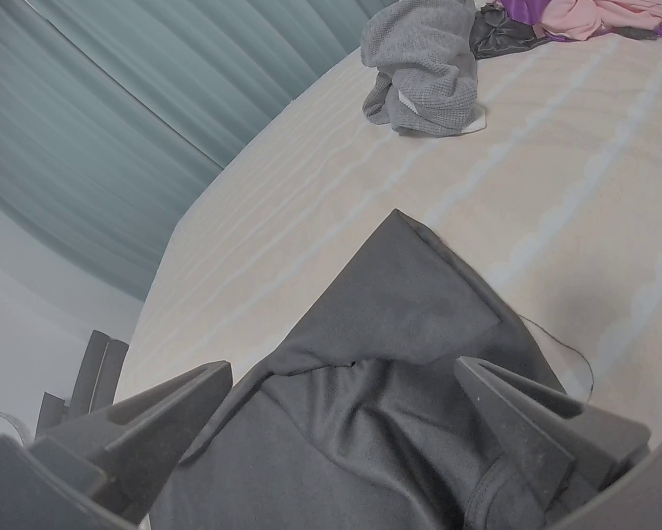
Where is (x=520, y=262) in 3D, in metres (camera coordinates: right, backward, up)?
(0.119, -0.130, 0.000)

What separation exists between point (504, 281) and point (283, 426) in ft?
0.642

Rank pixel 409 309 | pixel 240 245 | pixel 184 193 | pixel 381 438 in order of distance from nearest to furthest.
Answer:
pixel 381 438, pixel 409 309, pixel 240 245, pixel 184 193

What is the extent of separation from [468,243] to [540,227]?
0.168 ft

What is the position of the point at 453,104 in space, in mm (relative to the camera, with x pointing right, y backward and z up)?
(113, -183, 146)

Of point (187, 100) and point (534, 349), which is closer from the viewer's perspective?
point (534, 349)

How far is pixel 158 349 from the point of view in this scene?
476mm

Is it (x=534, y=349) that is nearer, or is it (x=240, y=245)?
(x=534, y=349)

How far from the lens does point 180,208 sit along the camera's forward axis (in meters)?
1.489

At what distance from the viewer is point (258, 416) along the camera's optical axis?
20.1 centimetres

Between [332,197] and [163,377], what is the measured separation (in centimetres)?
44.2

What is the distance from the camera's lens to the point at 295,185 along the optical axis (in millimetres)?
394

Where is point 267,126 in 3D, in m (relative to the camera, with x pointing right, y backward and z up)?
(-0.272, -0.929, 0.580)

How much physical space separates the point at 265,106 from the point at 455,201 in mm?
1365

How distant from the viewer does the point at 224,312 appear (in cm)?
34.1

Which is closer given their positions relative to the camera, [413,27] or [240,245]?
[413,27]

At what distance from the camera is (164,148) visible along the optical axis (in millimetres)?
1189

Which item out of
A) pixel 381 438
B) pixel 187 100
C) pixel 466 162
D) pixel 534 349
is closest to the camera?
pixel 534 349

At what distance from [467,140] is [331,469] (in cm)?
29.6

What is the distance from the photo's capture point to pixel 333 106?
19.72 inches

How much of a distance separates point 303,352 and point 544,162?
24.4cm

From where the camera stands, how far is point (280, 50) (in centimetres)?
96.7

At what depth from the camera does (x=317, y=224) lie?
0.293 metres
